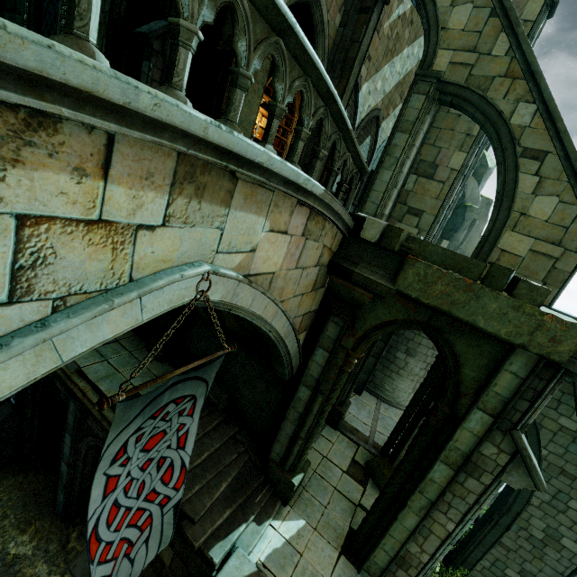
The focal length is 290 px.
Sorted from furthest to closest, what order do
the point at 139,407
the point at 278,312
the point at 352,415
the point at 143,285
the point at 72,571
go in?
the point at 352,415 > the point at 72,571 > the point at 278,312 > the point at 139,407 > the point at 143,285

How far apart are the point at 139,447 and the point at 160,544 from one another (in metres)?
3.09

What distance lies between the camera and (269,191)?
3668 mm

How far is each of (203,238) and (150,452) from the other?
126 inches

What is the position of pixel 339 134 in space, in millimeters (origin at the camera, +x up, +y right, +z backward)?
(2589, 858, -4859)

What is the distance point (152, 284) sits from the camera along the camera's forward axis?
8.60 ft

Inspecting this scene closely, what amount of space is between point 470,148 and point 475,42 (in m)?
4.47

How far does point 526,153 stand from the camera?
25.9 ft

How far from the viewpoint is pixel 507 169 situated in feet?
26.9

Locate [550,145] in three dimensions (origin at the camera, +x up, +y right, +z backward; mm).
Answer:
(3792, 6950, -7656)

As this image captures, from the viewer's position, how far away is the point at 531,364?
518cm

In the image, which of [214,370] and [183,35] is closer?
[183,35]

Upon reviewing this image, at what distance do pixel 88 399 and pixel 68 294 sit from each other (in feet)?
25.6

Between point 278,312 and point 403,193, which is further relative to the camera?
point 403,193

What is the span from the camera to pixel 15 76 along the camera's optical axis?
141 centimetres

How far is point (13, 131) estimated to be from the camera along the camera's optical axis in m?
1.57

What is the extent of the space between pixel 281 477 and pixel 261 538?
1.41m

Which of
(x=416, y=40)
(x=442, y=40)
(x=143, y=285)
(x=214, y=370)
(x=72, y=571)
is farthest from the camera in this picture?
(x=416, y=40)

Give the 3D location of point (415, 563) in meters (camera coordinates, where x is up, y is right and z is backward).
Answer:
(-6.41, 2.95, -6.72)

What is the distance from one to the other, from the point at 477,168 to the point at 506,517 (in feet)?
59.4

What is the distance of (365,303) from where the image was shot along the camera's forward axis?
6242 mm

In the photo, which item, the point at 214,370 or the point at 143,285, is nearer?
the point at 143,285

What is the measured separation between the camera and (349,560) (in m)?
7.62
